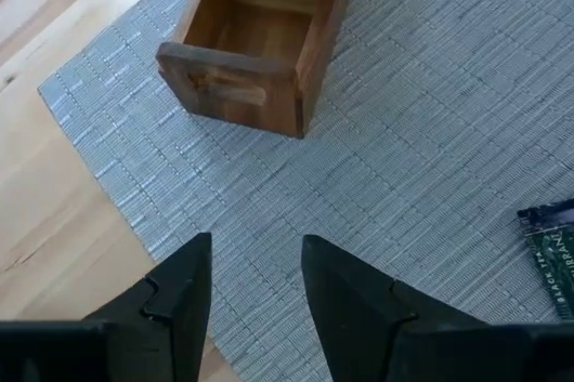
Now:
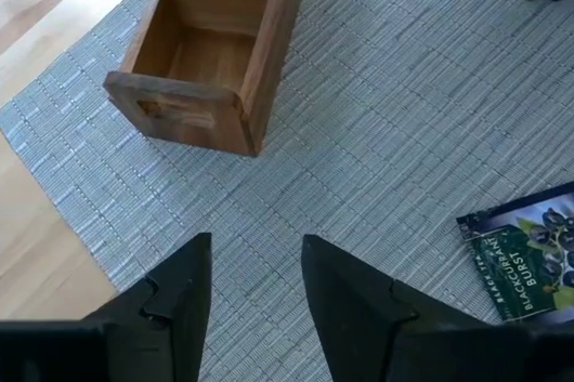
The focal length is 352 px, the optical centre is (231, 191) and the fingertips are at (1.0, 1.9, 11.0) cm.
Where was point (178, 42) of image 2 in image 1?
[226, 18]
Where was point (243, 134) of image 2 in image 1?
[294, 113]
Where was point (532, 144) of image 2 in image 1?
out of view
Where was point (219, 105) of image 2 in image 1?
[275, 80]
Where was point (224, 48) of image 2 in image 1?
[274, 25]
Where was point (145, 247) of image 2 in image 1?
[185, 224]
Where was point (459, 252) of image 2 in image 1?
[517, 247]
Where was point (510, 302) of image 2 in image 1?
[571, 303]
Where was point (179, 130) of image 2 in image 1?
[225, 107]
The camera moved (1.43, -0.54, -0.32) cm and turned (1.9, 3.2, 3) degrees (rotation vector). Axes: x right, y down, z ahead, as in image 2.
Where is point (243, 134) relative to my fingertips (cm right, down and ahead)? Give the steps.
Same point in image 1: (294, 113)
Lens distortion: small
Without the rotation = (294, 113) rotated by (-1.9, -3.2, -3) degrees = (270, 123)
Shift in x = 270 - 243 = 27 px
Pixels from centre = 270 - 231 = 39 px
Depth = (focal length · move right - pixels from centre · move ahead) / shift = (352 · 1.43 - 39 · (-0.32)) / 27 = (503.36 - (-12.48)) / 27 = 515.84 / 27 = 19.1 cm
Right of the camera = (x - centre x) · depth / focal length = (243 - 231) · 19.1 / 352 = 0.7 cm
Down from the camera = (y - centre y) · depth / focal length = (134 - 191) · 19.1 / 352 = -3.1 cm
From the fingertips = (right, down, depth) - fingertips = (0.7, -3.1, 19.1) - (1.0, 1.9, 11.0) = (-0.3, -5.0, 8.1) cm
Between the fingers? no
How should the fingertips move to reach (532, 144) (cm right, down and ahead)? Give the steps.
Same point in image 1: out of view, so can't triangulate
Estimated depth ≈ 19.4 cm
Right of the camera ≈ 16.8 cm
Down from the camera ≈ -2.6 cm
From the fingertips = (right, down, depth) - fingertips = (16.8, -2.6, 19.4) - (1.0, 1.9, 11.0) = (15.8, -4.5, 8.4) cm
Between the fingers? no
